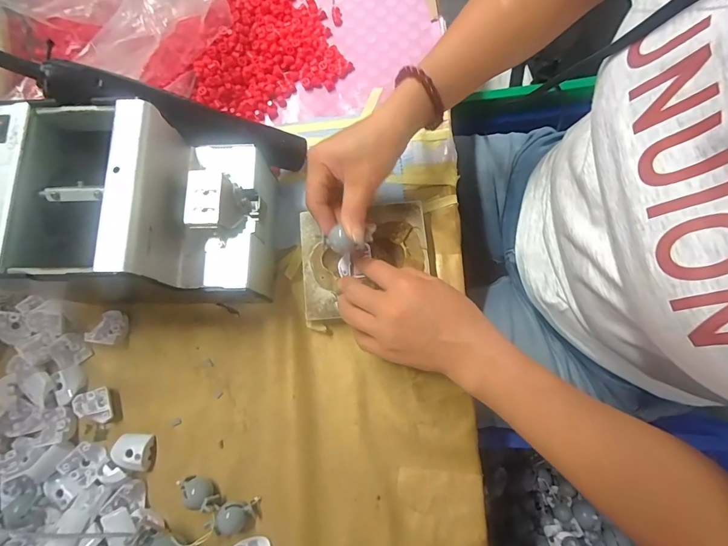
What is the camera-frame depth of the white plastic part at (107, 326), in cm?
38.2
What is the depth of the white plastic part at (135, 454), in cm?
36.0
